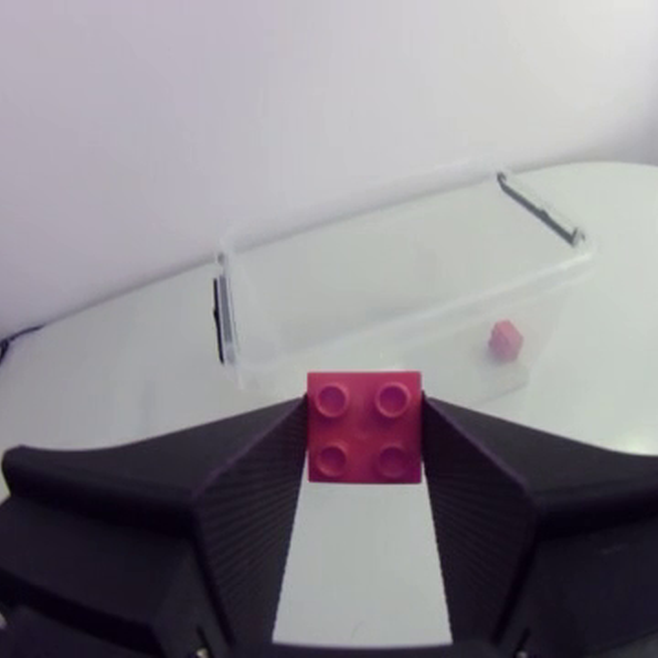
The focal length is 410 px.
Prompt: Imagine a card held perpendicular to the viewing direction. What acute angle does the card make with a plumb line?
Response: 45 degrees

